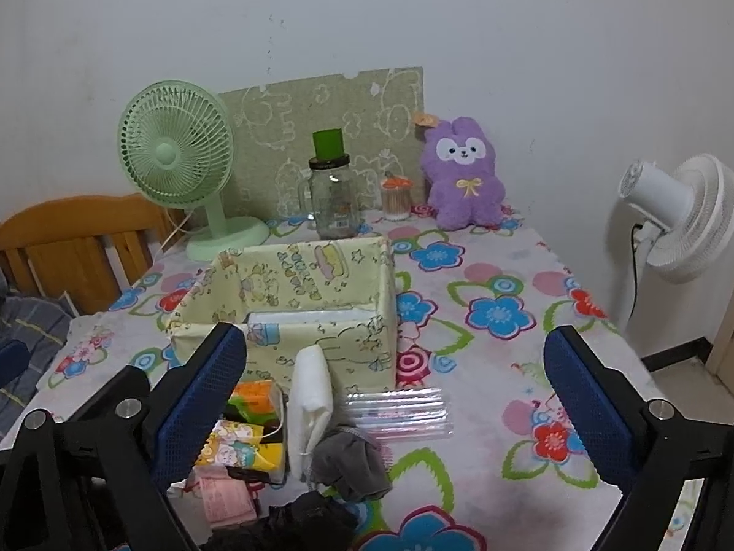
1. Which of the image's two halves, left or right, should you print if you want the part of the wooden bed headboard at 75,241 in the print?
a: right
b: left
b: left
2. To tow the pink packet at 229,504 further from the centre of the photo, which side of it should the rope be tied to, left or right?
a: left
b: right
a: left
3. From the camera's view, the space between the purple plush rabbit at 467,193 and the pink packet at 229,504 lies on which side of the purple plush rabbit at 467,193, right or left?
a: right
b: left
b: left
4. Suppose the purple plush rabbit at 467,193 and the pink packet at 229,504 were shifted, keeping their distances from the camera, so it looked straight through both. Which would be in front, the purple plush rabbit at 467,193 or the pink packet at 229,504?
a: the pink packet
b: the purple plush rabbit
a: the pink packet
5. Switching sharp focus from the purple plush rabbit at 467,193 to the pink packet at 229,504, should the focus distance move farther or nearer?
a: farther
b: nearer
b: nearer
